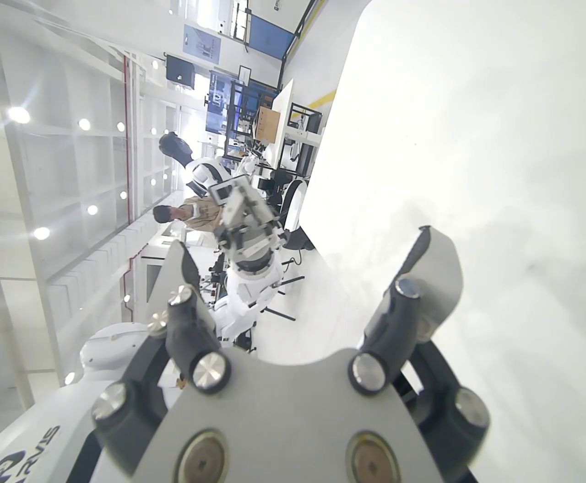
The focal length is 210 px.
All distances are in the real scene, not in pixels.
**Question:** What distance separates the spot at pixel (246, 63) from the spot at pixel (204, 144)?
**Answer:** About 1.94 m.

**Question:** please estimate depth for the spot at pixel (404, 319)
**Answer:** That's 0.07 m.

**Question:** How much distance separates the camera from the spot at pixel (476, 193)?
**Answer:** 0.21 m from the camera.

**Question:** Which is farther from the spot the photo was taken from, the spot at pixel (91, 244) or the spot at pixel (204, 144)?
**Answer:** The spot at pixel (204, 144).

